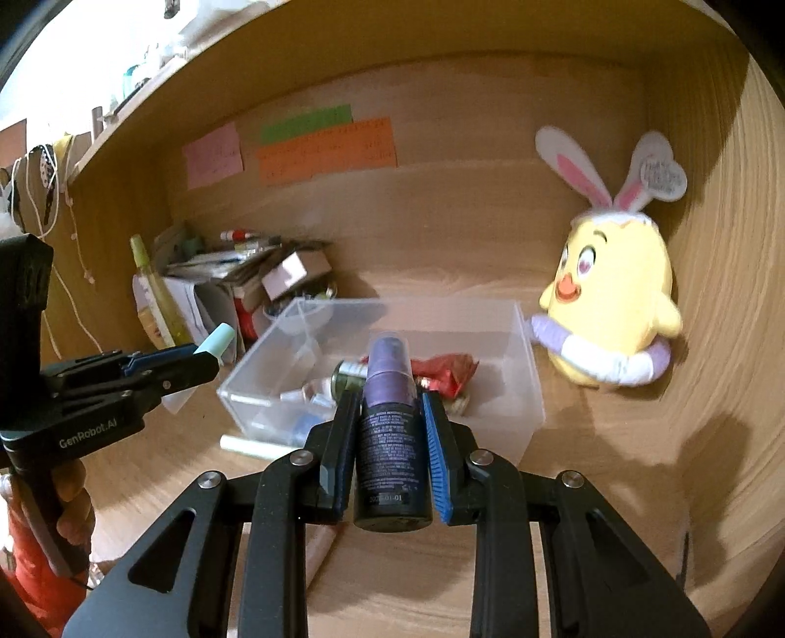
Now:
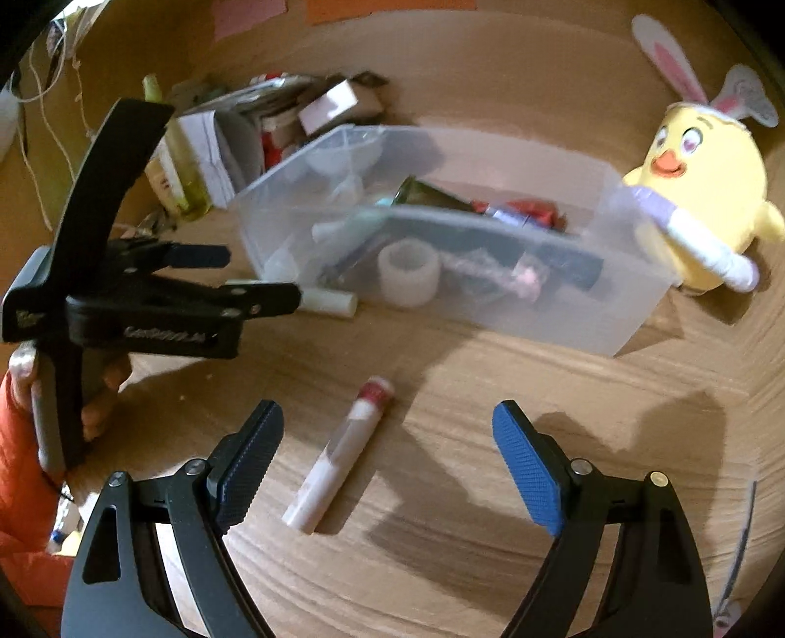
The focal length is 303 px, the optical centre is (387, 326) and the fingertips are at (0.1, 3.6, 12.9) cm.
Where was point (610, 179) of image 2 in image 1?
[516, 318]
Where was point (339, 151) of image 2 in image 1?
[297, 318]
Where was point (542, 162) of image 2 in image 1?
[458, 313]
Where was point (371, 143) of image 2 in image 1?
[322, 308]
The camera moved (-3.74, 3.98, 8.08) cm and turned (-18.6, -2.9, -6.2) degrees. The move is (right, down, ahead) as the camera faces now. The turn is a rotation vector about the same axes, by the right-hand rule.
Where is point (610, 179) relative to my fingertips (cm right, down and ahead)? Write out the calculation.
Same point in image 1: (516, 318)
Lens distortion: too large to triangulate
Depth ≈ 18.0 cm
Right of the camera ≈ 18.7 cm
Down from the camera ≈ -12.3 cm
From the fingertips = (right, down, depth) - fingertips = (18.7, -12.3, 18.0) - (0.1, 3.6, 12.9) = (18.6, -15.9, 5.1) cm
Is that point where the fingertips would close? no
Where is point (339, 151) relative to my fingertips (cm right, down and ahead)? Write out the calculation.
Same point in image 1: (297, 318)
Lens distortion: too large to triangulate
Depth ≈ 25.0 cm
Right of the camera ≈ -4.5 cm
Down from the camera ≈ -16.5 cm
From the fingertips = (right, down, depth) - fingertips = (-4.5, -16.5, 25.0) - (0.1, 3.6, 12.9) = (-4.6, -20.1, 12.1) cm
Is that point where the fingertips would close? no
